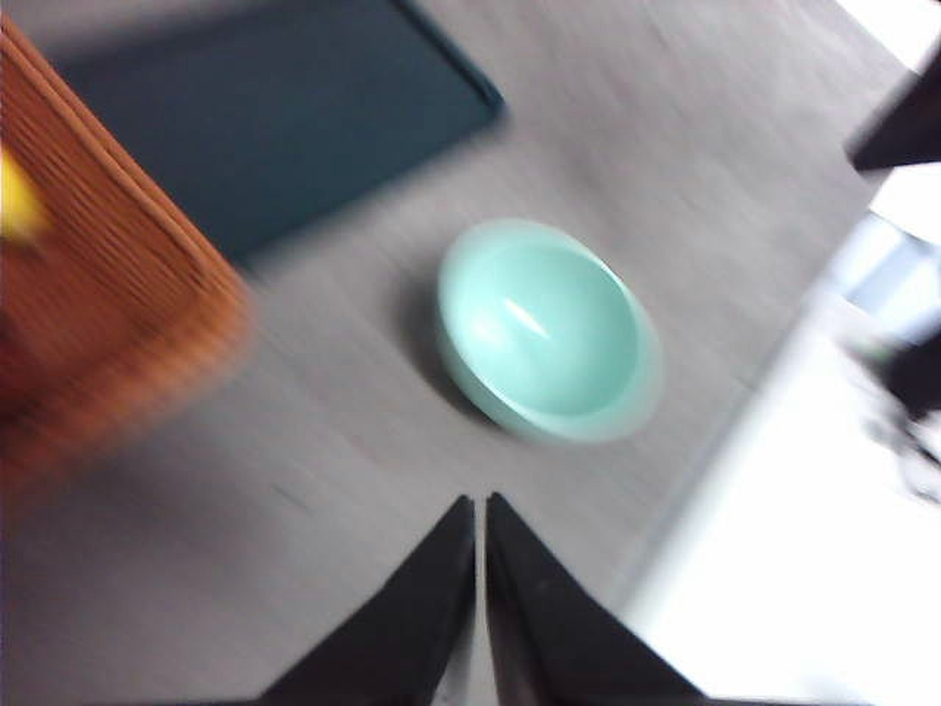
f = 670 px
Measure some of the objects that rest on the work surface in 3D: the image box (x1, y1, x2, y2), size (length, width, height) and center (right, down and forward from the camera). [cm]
- mint green bowl: [438, 219, 662, 441], [16.3, 14.6, 5.0], [4.4, -1.8, 39.4] cm

